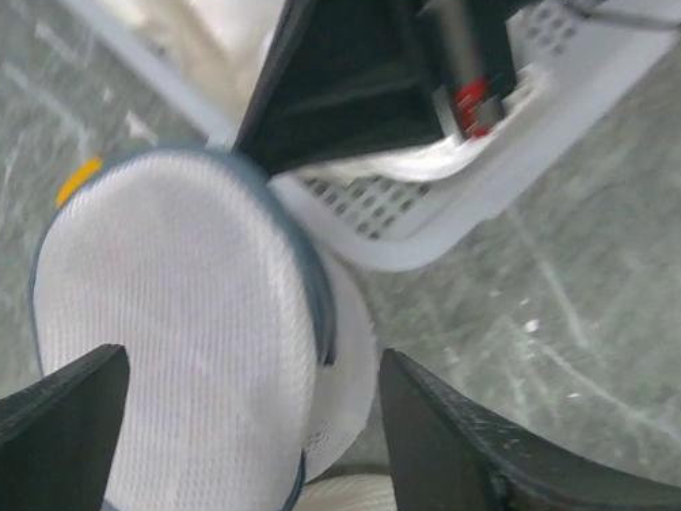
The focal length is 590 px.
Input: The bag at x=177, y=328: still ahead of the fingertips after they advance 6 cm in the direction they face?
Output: No.
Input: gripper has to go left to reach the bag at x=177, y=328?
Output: Yes.
